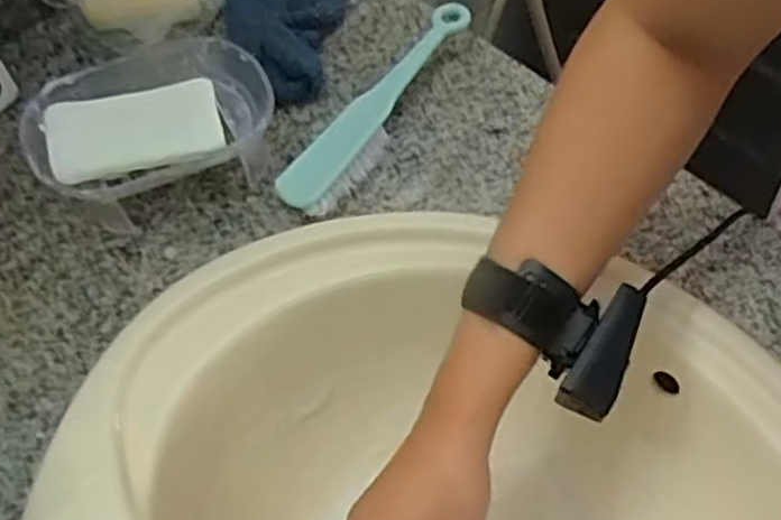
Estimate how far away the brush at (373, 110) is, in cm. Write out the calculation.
Opposite edges: (470, 13), (286, 206)
True span across the line of sight ≈ 19.3 cm
Apparent span = √((470 − 286)² + (206 − 13)²) = 267 px
Focal length ≈ 780 px
Depth = focal length × true span / apparent span = 780 × 19.3 / 267 = 56.4 cm
